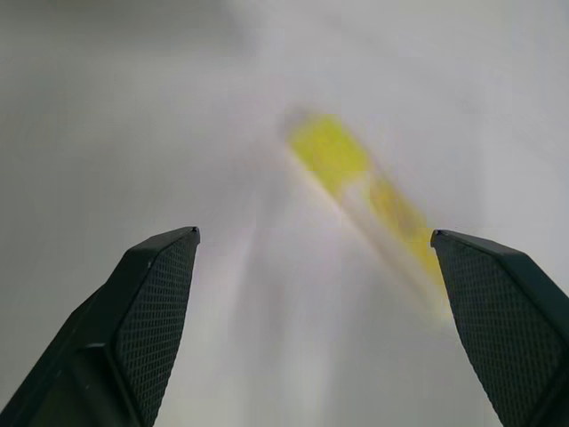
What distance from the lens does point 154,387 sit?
0.226ft

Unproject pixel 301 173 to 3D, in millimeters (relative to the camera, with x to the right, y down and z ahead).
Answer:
(12, -22, 190)

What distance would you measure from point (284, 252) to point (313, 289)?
0.023 metres

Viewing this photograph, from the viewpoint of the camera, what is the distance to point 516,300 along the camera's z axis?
0.214 feet

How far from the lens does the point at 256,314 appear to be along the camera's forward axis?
0.153m

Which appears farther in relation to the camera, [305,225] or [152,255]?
[305,225]

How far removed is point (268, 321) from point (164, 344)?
0.272 ft

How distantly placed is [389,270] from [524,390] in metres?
0.119

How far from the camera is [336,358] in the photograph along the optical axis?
154 mm

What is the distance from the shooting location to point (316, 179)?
190 mm

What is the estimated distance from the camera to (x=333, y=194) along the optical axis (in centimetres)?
18.8

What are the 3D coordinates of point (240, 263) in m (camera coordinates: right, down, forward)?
(-0.018, 0.023, 0.160)

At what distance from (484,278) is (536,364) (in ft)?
0.063

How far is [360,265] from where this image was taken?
17.9cm

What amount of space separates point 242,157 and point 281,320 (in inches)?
3.30

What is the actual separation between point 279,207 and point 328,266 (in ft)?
0.125

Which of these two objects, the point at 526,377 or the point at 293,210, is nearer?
the point at 526,377

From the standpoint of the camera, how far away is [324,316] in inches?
6.38

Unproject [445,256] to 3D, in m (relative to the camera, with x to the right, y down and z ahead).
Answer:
(0.045, 0.012, 0.095)

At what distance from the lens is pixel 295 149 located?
0.193 m

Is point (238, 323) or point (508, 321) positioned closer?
point (508, 321)
